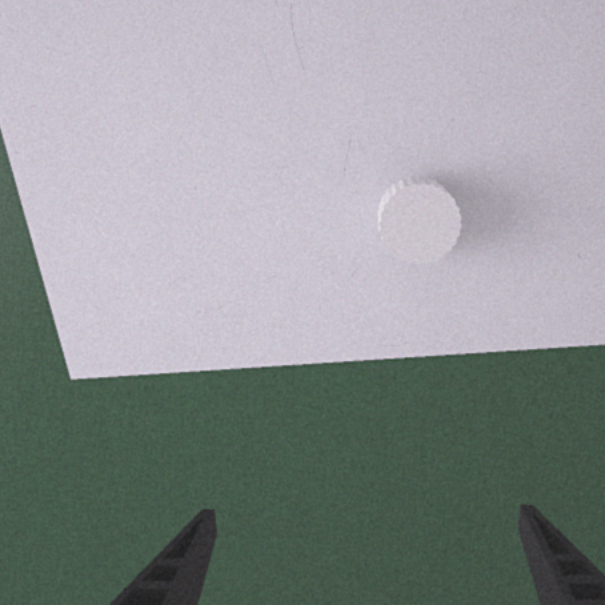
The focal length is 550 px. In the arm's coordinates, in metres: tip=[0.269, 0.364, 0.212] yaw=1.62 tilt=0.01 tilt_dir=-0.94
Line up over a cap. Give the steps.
Cap: pixel (419, 220)
Spot straight below the gripper: (365, 264)
Gap right in the picture ≈ 0.032 m
Gap up in the picture ≈ 0.035 m
Picture right, in the arm's axes = (cos(yaw), sin(yaw)) = (cos(1.62), sin(1.62)) = (-0.049, 0.999)
Picture up, in the arm's axes = (-sin(yaw), cos(yaw)) = (-0.999, -0.049)
Move = gap right · picture right + gap up · picture up = 0.032 · (-0.049, 0.999) + 0.035 · (-0.999, -0.049) = (-0.037, 0.030) m
New position = tip + move = (0.269, 0.364) + (-0.037, 0.030) = (0.232, 0.394) m
Distance to move = √((-0.037)² + 0.030²) = 0.048 m
Lined up to begin with (within 0.02 m)? 0.048 ≥ 0.02, so no
